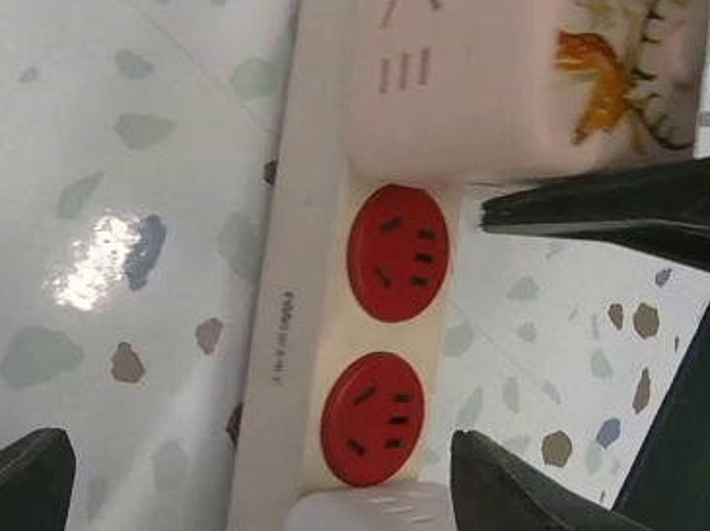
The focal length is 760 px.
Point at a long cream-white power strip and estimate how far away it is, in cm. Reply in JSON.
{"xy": [316, 333], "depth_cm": 19.3}
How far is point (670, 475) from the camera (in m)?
0.337
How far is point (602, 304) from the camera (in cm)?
30.1
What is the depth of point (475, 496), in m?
0.127
